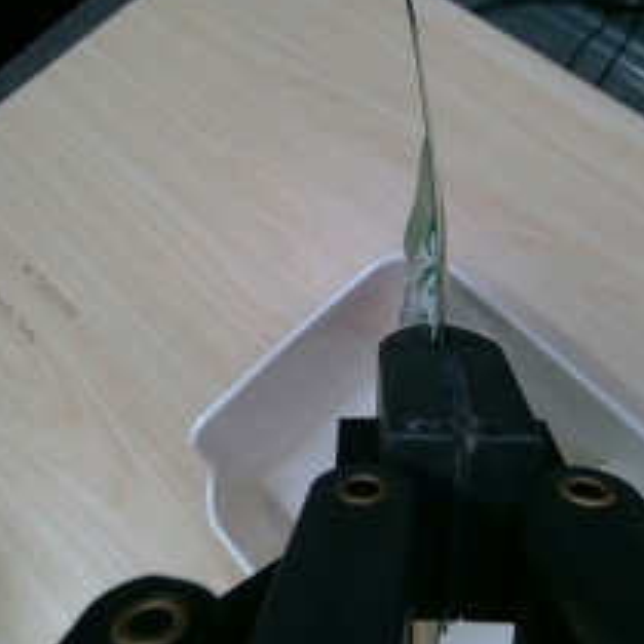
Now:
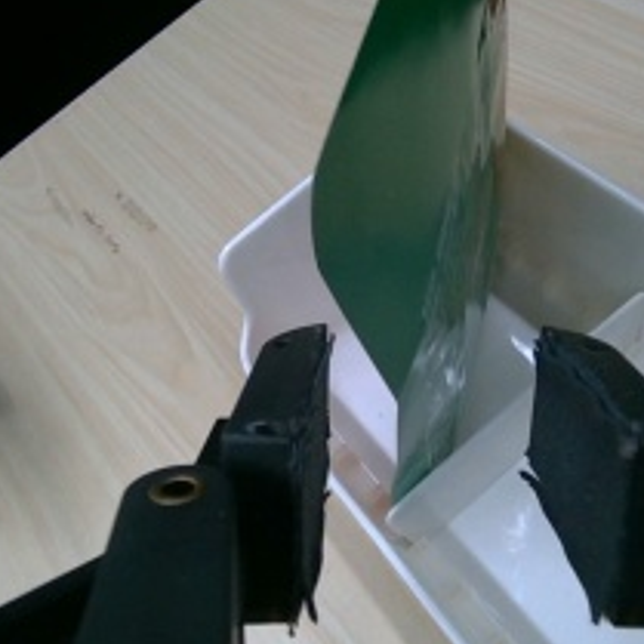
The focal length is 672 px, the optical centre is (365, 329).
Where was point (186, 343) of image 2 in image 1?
[125, 455]
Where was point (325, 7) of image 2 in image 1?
[250, 54]
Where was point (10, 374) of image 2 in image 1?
out of view
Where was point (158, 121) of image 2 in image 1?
[66, 178]
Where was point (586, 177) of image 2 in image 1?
[563, 368]
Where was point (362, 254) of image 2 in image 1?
moved
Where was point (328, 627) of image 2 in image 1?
out of view
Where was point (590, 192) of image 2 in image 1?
[564, 379]
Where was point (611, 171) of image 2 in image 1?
[553, 282]
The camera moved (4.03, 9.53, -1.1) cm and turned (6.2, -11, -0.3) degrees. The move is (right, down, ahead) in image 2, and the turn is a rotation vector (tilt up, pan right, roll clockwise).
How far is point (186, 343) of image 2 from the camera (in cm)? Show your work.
Match in image 1: (125, 455)
Lens distortion: small
Without the rotation = (125, 455) rotated by (-6.2, 11, 0.3) degrees = (258, 523)
Shift in y = 523 - 343 = 180 px
Pixels from centre = 523 - 329 = 194 px
Depth = (focal length · move down - pixels from centre · move ahead) / shift = (672 · 9.53 - 194 · (-1.1)) / 180 = (6404.16 - (-213.4)) / 180 = 6617.56 / 180 = 36.8 cm
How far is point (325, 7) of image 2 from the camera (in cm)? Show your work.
Match in image 1: (250, 54)
Lens distortion: small
Without the rotation = (250, 54) rotated by (-6.2, 11, 0.3) degrees = (383, 139)
Shift in y = 139 - 7 = 132 px
Pixels from centre = 139 - 329 = -190 px
Depth = (focal length · move down - pixels from centre · move ahead) / shift = (672 · 9.53 - (-190) · (-1.1)) / 132 = (6404.16 - 209) / 132 = 6195.16 / 132 = 46.9 cm
